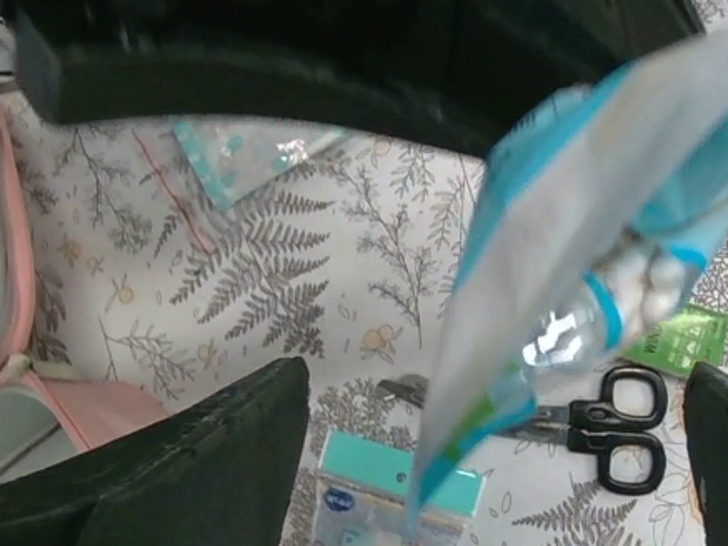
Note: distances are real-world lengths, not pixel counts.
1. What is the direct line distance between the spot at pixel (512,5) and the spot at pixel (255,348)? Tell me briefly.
roughly 0.302 meters
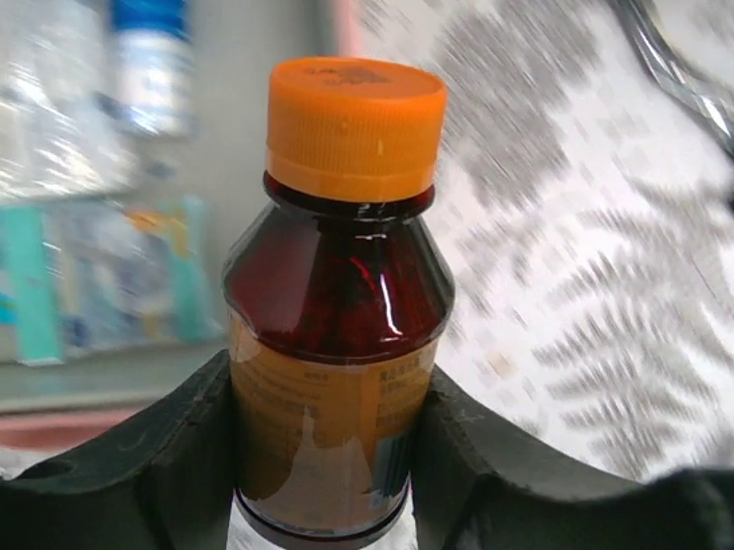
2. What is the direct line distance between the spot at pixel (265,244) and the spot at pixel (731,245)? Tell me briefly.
roughly 0.271 meters
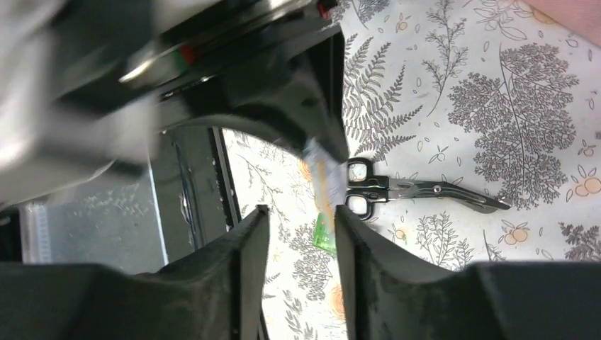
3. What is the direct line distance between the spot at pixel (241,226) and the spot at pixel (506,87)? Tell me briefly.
roughly 0.252 meters
